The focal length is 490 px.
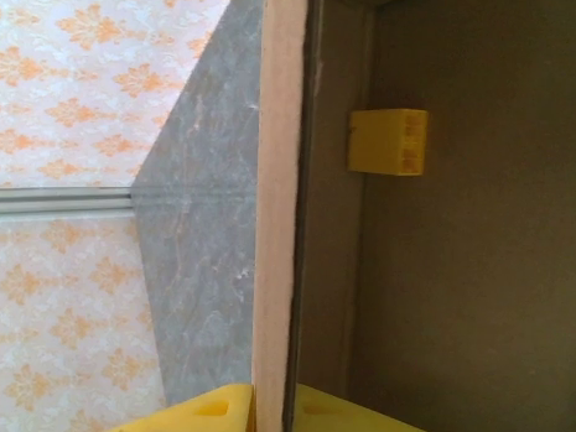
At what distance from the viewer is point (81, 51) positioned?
0.458 metres

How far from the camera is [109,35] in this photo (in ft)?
1.471

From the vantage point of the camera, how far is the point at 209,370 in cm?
48.8

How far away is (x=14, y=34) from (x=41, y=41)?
23 millimetres

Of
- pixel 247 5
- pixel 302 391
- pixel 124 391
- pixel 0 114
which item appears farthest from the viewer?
pixel 124 391

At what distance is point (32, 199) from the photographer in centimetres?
68.8

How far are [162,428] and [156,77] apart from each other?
1.656 ft

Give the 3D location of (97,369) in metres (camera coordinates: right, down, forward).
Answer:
(-0.269, 0.216, 0.663)

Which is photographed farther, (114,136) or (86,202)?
(86,202)

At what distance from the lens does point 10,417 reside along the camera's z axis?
590 millimetres

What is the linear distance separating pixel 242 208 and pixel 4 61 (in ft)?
0.893

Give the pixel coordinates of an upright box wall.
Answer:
[278,178]

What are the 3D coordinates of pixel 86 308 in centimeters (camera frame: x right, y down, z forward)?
(-29.5, 13.5, 68.8)

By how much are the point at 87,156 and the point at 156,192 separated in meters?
0.125

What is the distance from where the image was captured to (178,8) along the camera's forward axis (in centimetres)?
43.8

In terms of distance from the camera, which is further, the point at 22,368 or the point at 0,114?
the point at 22,368

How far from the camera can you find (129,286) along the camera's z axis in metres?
0.731

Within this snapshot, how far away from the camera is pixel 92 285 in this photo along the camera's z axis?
70.5 cm
